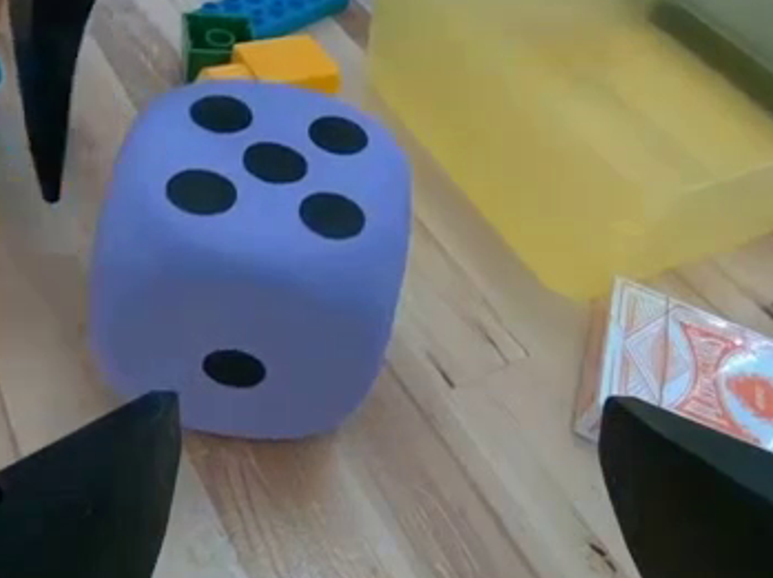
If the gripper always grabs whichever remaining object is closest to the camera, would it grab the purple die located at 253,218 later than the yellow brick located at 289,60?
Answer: no
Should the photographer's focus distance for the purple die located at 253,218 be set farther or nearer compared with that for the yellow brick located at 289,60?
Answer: nearer
